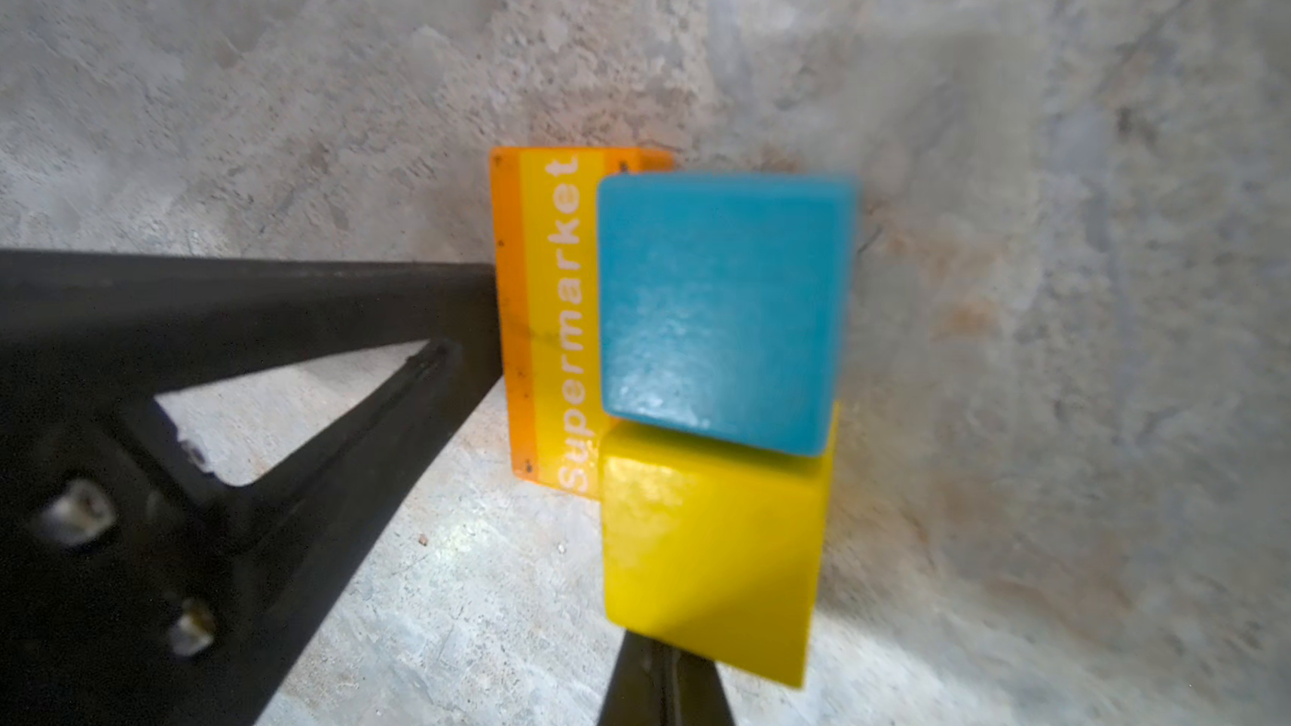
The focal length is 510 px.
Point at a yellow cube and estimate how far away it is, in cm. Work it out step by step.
Location: (715, 510)
Edge pixels: (602, 525), (821, 550)
Size in pixels = √((821 - 602)² + (550 - 525)²) = 220 px
Actual size ≈ 3.0 cm
Distance = focal length · actual size / size in pixels = 510 · 3.0 / 220 = 7.0 cm
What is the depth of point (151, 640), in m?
0.07
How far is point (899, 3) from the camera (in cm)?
6.9
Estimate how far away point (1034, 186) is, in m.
0.07
